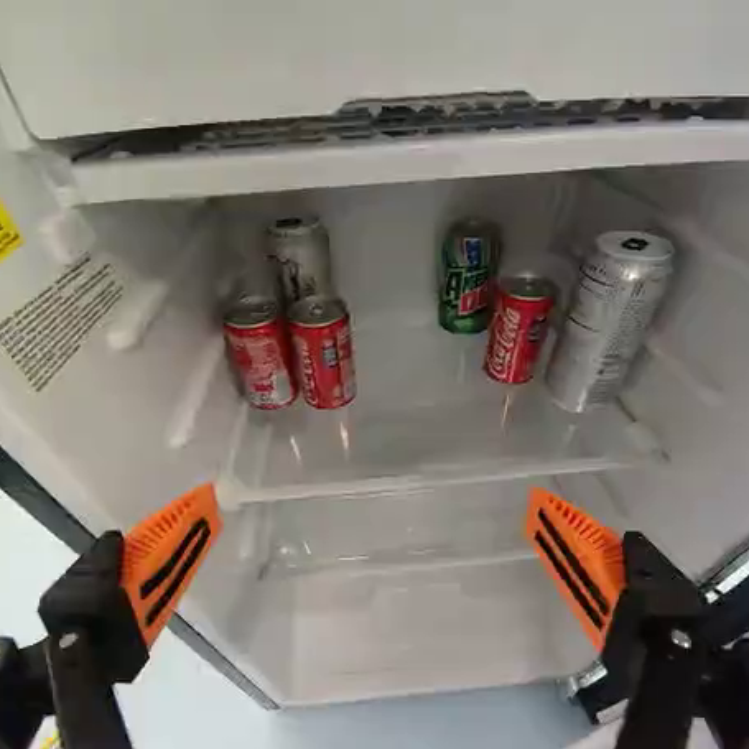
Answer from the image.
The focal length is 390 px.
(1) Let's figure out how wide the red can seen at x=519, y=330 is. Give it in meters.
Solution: 0.053 meters.
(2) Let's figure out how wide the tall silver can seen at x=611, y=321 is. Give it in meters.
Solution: 0.065 meters.
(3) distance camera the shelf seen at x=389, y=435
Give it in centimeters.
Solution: 55.3 centimeters.
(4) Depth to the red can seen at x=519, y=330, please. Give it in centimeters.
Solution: 37.5 centimeters.
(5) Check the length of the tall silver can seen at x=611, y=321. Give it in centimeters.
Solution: 16.4 centimeters.
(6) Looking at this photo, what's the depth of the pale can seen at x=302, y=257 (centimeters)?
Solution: 37.6 centimeters.
